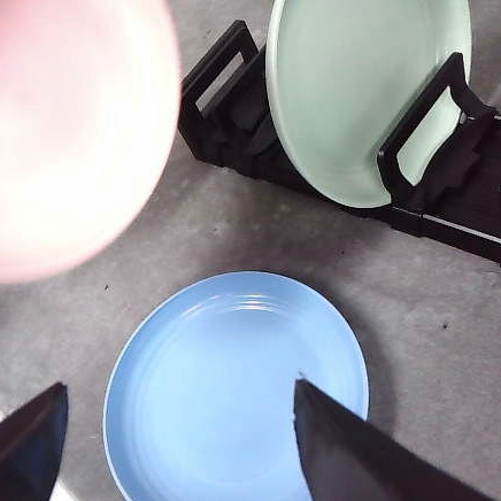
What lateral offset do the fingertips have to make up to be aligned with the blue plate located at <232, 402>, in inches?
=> 1.6 in right
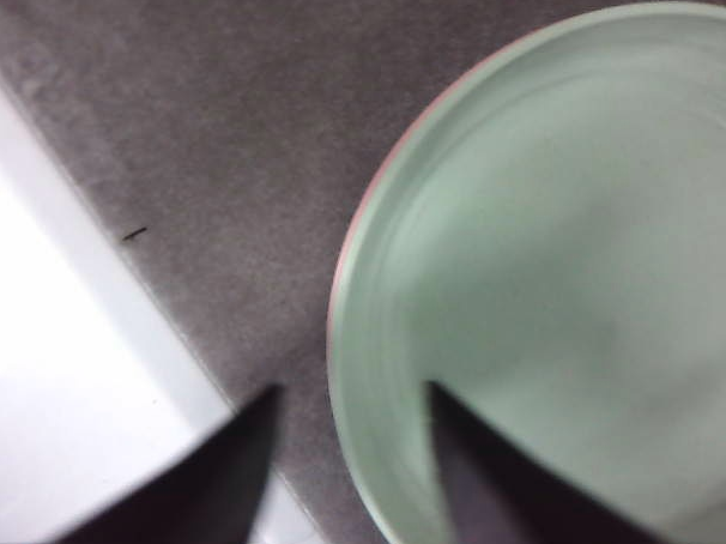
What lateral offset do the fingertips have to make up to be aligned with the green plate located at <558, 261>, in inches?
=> 2.9 in right
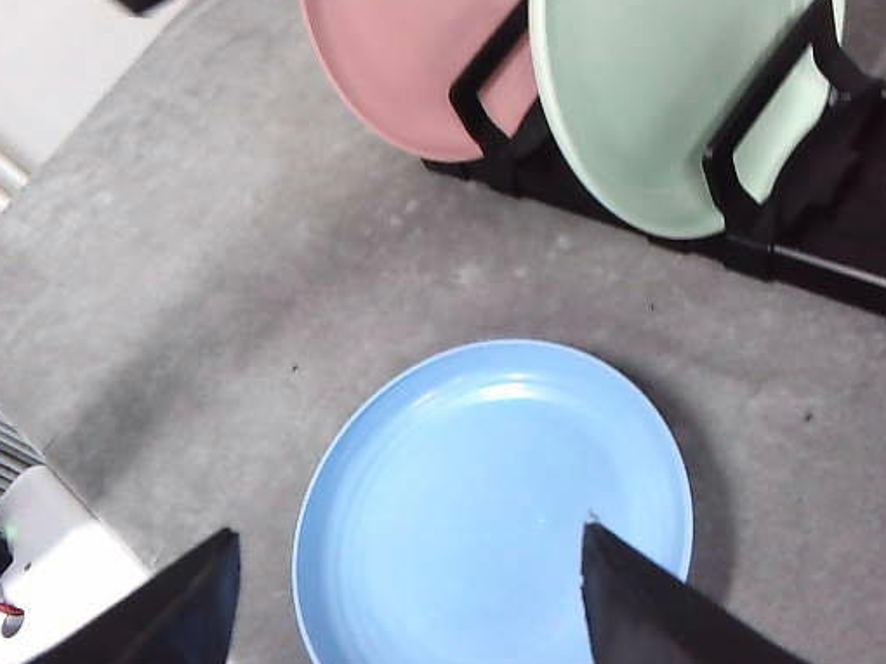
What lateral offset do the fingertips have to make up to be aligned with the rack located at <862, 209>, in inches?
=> 8.7 in right
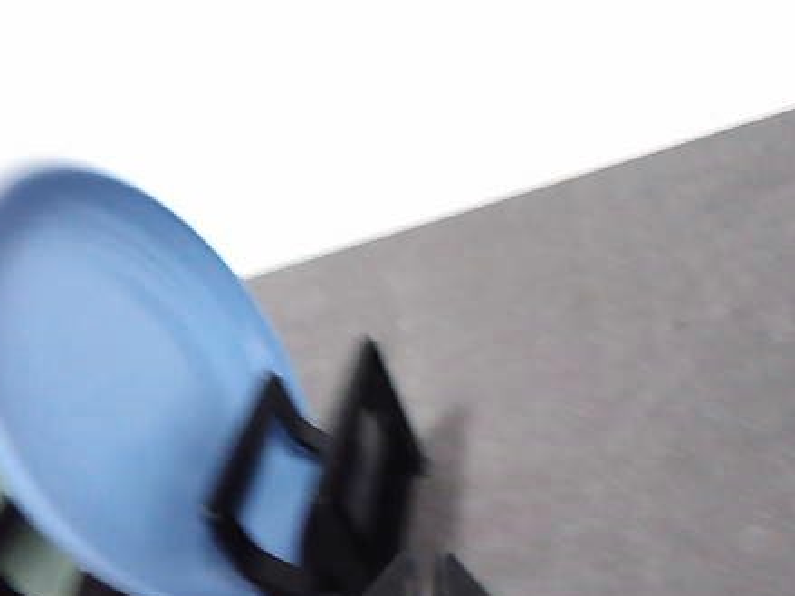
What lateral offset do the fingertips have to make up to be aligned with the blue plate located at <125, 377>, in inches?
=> 5.0 in left
